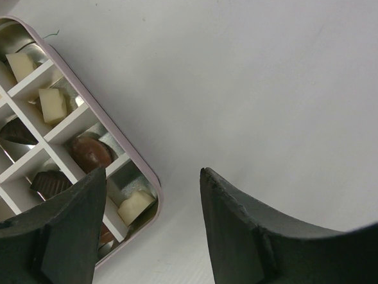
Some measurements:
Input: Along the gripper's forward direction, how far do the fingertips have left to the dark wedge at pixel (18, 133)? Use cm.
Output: 6.3 centimeters
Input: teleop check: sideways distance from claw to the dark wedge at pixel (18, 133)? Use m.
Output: left by 0.107 meters
